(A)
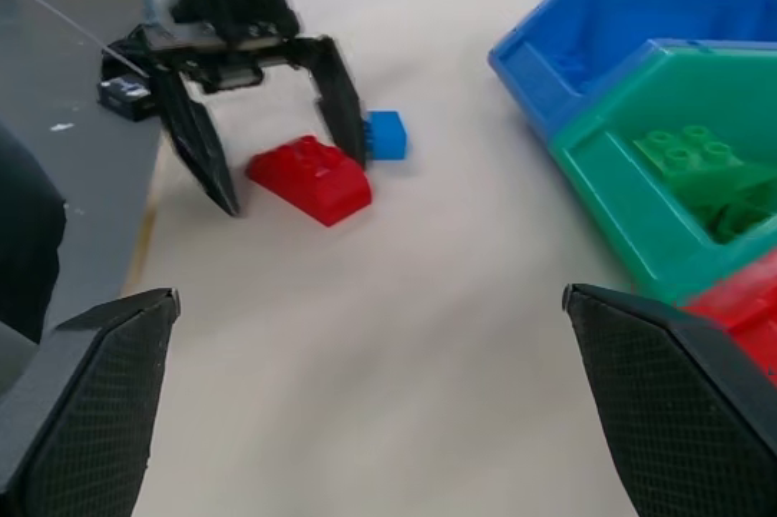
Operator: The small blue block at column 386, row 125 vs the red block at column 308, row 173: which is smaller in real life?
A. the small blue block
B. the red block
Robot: A
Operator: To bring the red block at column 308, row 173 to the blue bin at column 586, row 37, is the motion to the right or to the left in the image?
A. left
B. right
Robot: B
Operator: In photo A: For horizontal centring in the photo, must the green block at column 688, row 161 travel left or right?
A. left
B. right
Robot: A
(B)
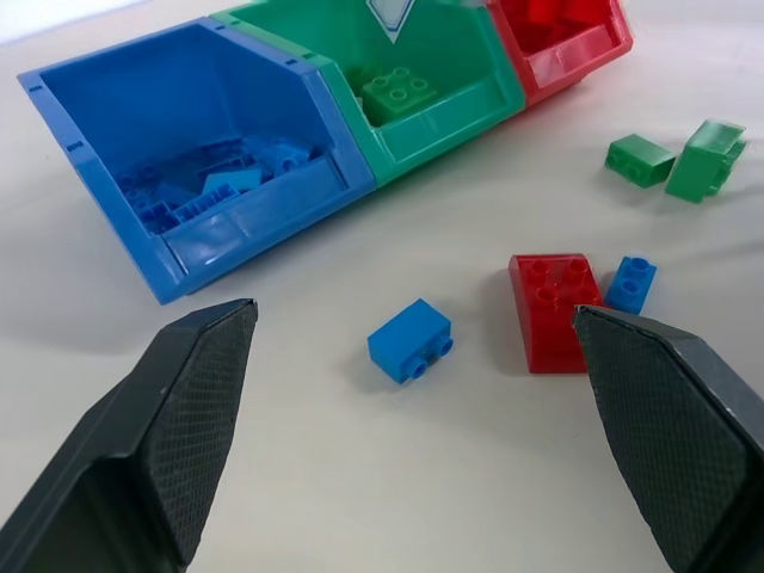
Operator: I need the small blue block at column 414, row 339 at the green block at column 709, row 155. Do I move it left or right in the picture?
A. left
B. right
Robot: B
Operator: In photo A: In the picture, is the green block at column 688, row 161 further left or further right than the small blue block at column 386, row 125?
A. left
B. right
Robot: B
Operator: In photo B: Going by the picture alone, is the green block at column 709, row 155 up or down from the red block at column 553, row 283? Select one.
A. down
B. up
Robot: B
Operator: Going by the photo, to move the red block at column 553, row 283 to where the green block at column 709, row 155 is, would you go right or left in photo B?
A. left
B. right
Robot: B
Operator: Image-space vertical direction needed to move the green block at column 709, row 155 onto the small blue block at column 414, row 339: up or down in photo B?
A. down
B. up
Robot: A
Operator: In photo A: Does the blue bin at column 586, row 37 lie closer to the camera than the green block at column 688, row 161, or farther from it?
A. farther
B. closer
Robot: A
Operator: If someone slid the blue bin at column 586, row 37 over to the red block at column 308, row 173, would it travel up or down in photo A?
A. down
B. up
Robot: A
